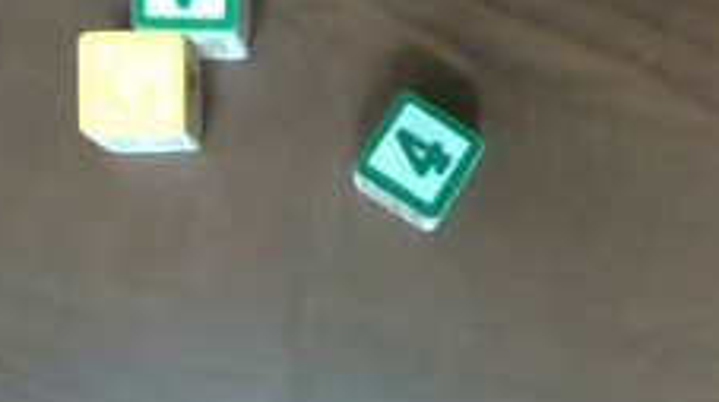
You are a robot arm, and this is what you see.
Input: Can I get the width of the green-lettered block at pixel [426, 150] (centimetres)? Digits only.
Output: 3.0
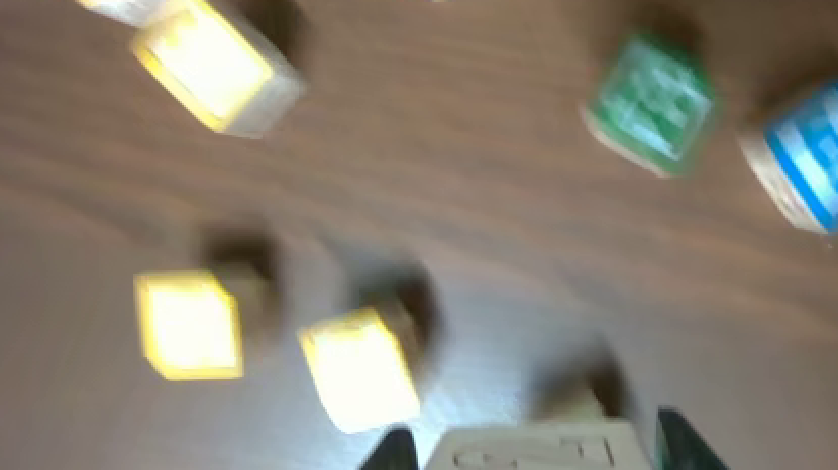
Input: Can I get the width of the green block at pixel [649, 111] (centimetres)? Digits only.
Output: 3.4
